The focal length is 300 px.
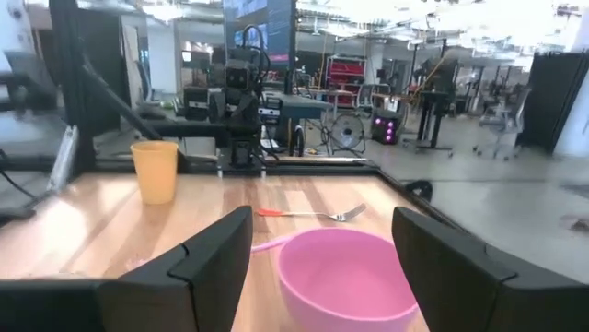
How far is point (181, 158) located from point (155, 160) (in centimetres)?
19.5

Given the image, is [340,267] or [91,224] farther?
[91,224]

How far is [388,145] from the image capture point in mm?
4998

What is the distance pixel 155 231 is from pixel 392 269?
35.2cm

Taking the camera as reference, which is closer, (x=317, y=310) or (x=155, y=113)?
(x=317, y=310)

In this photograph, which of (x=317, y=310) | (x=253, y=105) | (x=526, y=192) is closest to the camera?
(x=317, y=310)

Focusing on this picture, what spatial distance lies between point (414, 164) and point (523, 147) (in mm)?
2716

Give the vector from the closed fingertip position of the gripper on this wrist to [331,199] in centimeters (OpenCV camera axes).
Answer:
(6.9, 4.8, 52.6)

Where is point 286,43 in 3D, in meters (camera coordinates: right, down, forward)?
(-0.023, -0.395, 0.959)

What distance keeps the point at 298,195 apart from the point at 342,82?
4.598 metres

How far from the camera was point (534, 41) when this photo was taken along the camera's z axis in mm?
4537

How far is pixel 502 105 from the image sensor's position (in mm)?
4838

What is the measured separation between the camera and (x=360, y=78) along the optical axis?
492.7 centimetres

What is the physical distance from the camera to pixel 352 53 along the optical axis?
15.864 ft

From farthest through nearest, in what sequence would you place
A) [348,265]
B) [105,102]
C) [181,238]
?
1. [105,102]
2. [181,238]
3. [348,265]

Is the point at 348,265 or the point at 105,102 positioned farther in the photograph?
the point at 105,102

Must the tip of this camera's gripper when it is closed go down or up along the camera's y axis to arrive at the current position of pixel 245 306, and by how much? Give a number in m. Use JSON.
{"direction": "down", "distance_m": 0.129}

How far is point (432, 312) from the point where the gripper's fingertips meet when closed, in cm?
4.4

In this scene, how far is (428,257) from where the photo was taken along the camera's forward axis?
0.083 meters

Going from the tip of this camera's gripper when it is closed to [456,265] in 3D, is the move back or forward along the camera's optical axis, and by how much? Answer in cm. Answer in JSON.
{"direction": "back", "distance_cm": 3.8}

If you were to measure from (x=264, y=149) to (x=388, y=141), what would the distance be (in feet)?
14.836

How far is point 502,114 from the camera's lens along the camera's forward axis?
4869mm

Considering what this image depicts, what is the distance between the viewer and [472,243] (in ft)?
0.251

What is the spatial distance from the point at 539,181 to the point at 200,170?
4543 millimetres

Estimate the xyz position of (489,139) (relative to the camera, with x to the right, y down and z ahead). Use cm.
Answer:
(328.9, -47.5, 503.3)

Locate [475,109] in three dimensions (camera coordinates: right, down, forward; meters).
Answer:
(2.993, -0.966, 4.932)

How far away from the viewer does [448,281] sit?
0.075 meters
